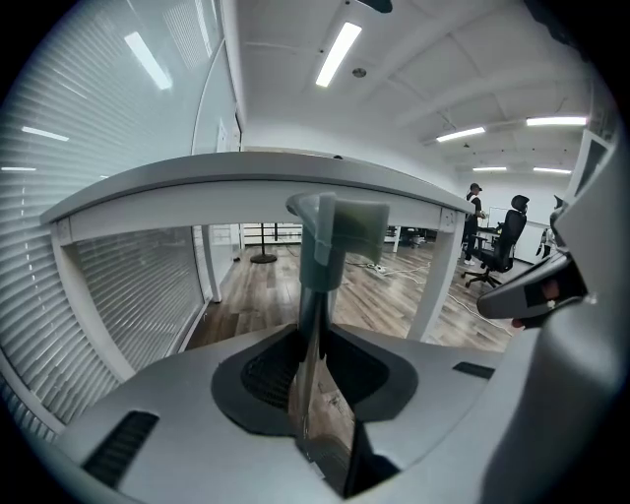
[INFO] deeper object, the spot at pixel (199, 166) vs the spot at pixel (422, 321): spot at pixel (422, 321)
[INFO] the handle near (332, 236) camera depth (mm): 70
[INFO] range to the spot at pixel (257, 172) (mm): 124
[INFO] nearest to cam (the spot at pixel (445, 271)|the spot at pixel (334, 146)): spot at pixel (445, 271)
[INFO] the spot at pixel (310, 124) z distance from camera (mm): 2506
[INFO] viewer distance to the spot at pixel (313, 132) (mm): 2588
